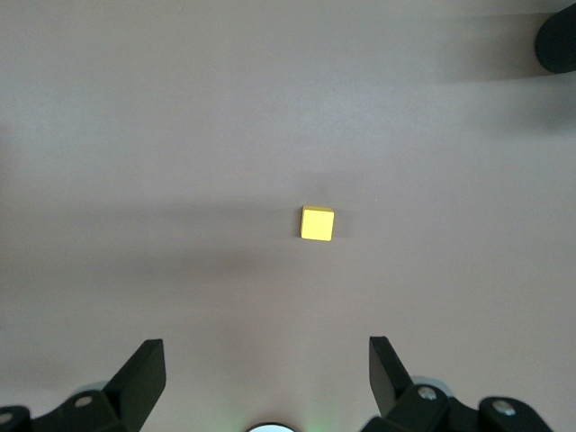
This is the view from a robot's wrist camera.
**Question:** Guess how far pixel [402, 290] is from the lens.
**Answer:** 64.7 centimeters

**Question:** If I'm looking through this camera, how far away is pixel [248, 335]?
**Answer:** 66.7 centimeters

**Question:** For this image, determine the depth of pixel [58, 234].
**Answer:** 63.3 centimeters

**Question:** what is distance of pixel [94, 197] to the camera
**Answer:** 62.0 centimeters

**Question:** At what distance from the camera does pixel [499, 205] appear?
**Answer:** 61.6 centimeters

